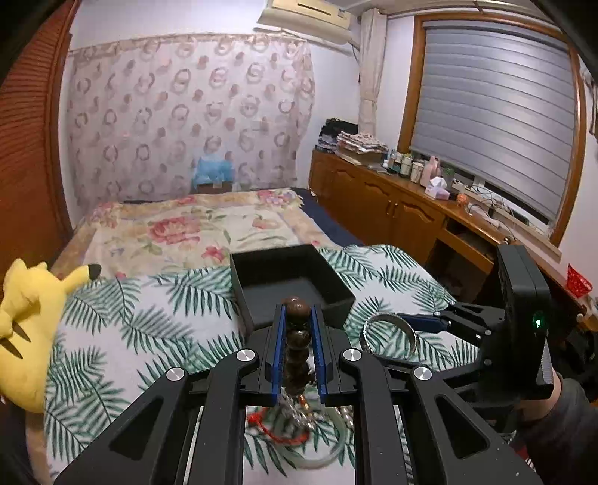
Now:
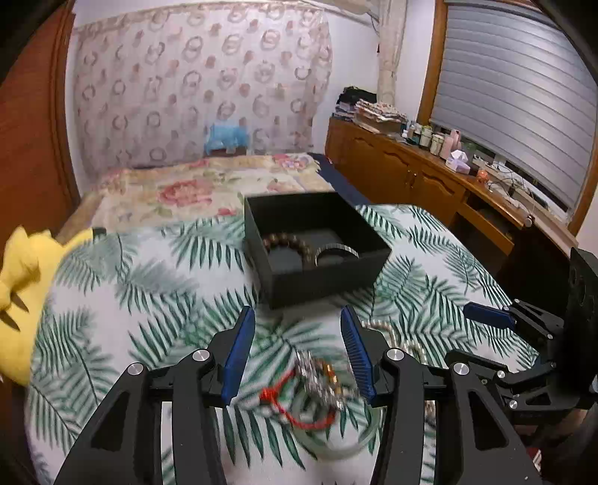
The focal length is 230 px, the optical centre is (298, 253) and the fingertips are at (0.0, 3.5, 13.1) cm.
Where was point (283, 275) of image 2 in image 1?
[262, 325]
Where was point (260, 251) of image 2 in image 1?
[243, 304]
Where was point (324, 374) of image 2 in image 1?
[298, 402]
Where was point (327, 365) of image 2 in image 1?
[300, 395]
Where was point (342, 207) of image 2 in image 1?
[316, 260]
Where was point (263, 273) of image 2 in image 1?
[247, 321]
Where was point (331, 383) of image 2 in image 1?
[304, 408]
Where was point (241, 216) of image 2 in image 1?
[227, 267]
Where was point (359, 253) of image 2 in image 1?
[327, 303]
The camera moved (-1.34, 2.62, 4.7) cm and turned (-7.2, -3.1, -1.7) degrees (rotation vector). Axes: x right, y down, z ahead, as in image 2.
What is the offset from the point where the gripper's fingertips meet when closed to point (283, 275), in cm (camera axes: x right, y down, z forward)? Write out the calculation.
Match in image 1: (262, 325)
Lens distortion: too large to triangulate
Estimated depth: about 18.5 cm
Right of the camera = (x - centre x) * depth / focal length = (283 - 298) * 18.5 / 230 = -1.2 cm
Down from the camera = (y - centre y) * depth / focal length = (275 - 253) * 18.5 / 230 = 1.8 cm
Offset = (right, down, depth) - fingertips = (-1.2, 1.8, 18.5) - (0.0, 3.5, 13.1) = (-1.2, -1.7, 5.4) cm
Between the fingers? no
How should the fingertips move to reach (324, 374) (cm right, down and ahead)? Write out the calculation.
Match in image 1: (298, 402)
Lens distortion: too large to triangulate
Estimated depth: about 16.4 cm
Right of the camera: about 2.0 cm
Down from the camera: about 9.6 cm
Offset = (right, down, depth) - fingertips = (2.0, 9.6, 16.4) - (0.0, 3.5, 13.1) = (2.0, 6.1, 3.3) cm
Between the fingers? no
